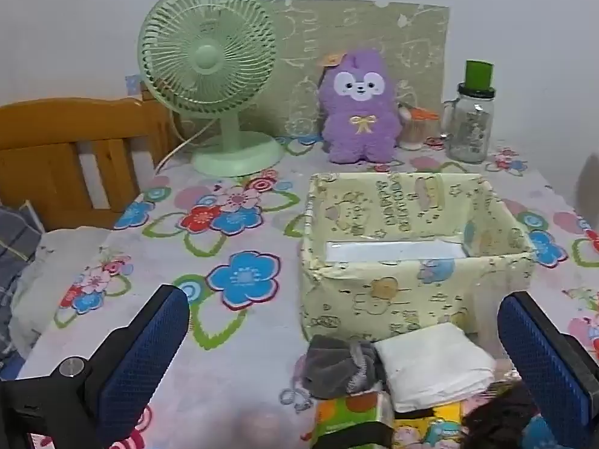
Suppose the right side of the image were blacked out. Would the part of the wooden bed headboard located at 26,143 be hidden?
no
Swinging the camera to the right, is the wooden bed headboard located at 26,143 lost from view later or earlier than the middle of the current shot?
earlier
